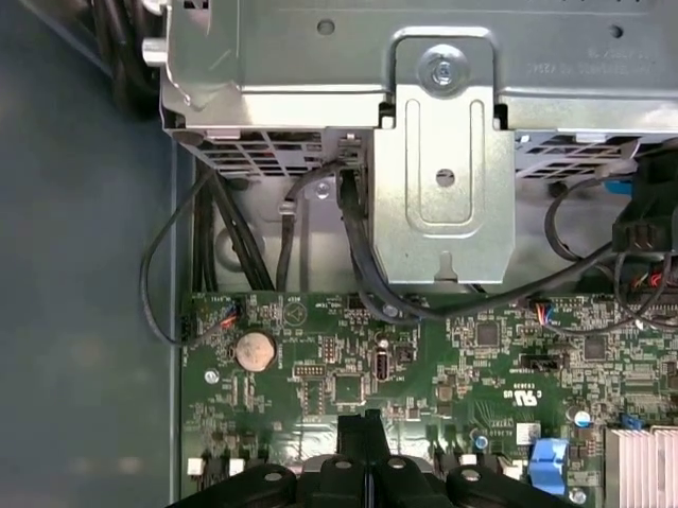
What's the length of the vector from the round silver battery seen at (255, 349) to the grey metal cage seen at (445, 159)? A rough figure will do.
About 13cm
distance camera the grey metal cage seen at (445, 159)
A rough figure will do.
About 14cm
nearer the camera? pixel (204, 436) or pixel (57, 191)
Pixel (57, 191)
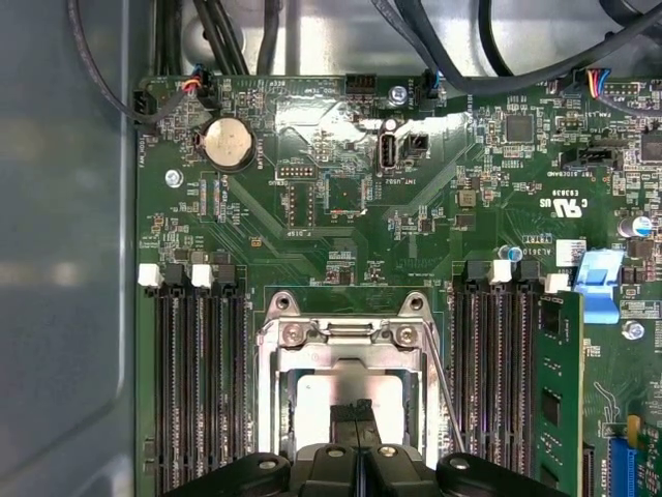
What's the length of the vector from the green memory module seen at (559, 393) to the coin cell battery seen at (229, 143)? A rough figure will do.
About 16cm
distance camera the coin cell battery seen at (229, 143)
A rough figure will do.
About 17cm
nearer the camera? the cpu cover seen at (274, 405) or pixel (17, 408)
Pixel (17, 408)
